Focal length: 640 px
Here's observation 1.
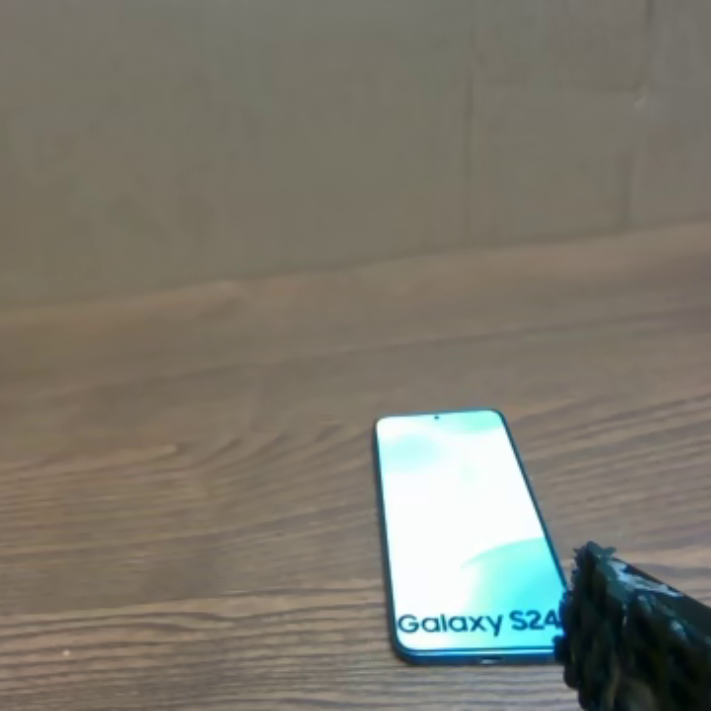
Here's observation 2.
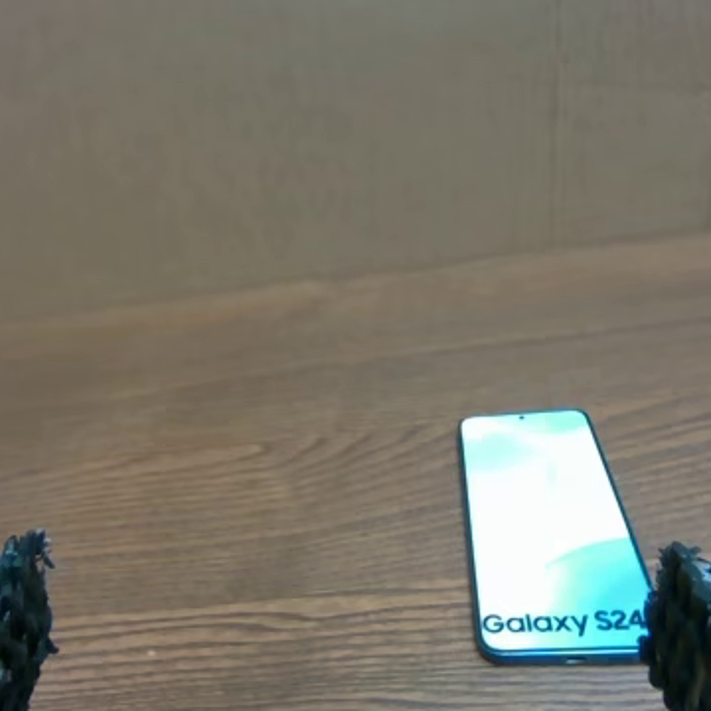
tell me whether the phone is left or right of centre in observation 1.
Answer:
right
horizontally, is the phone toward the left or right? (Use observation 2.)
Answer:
right
